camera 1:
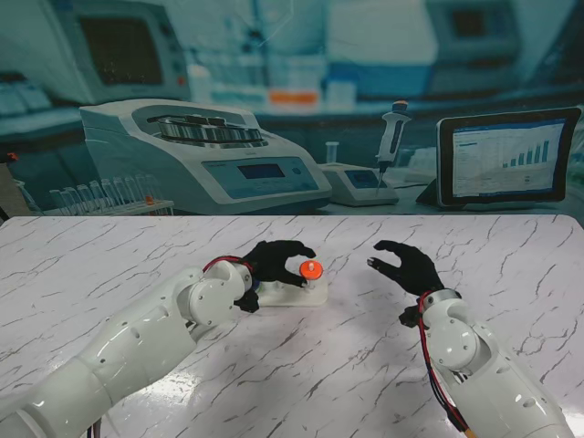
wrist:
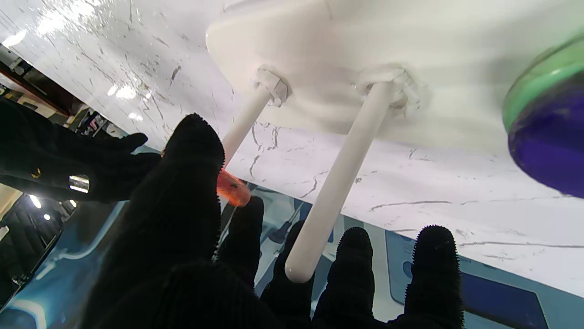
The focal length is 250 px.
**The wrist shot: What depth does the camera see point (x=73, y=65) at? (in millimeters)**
397

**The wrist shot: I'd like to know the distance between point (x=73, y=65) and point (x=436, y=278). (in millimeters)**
544

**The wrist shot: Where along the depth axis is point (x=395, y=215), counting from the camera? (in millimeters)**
258

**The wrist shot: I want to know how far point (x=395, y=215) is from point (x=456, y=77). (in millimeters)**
192

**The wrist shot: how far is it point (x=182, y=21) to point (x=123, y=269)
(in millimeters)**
161

